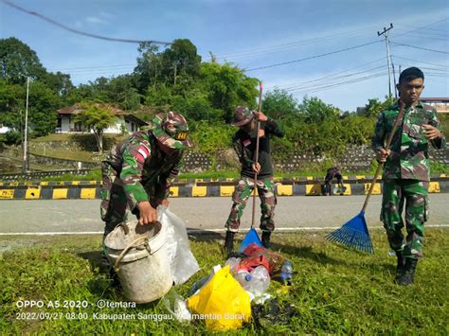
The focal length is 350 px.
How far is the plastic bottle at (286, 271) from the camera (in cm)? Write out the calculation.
Edges: (288, 260), (284, 284)
Real size ≈ 21.4 cm
Size in the image = √((288 - 284)² + (284 - 260)²) = 24 px
Distance = focal length × real size / size in the image = 350 × 21.4 / 24 = 312.1 cm
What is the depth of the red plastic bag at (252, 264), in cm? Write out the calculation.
Edges: (235, 268), (269, 269)
Real size ≈ 31.6 cm
Size in the image = √((269 - 235)² + (269 - 268)²) = 34 px
Distance = focal length × real size / size in the image = 350 × 31.6 / 34 = 325.3 cm
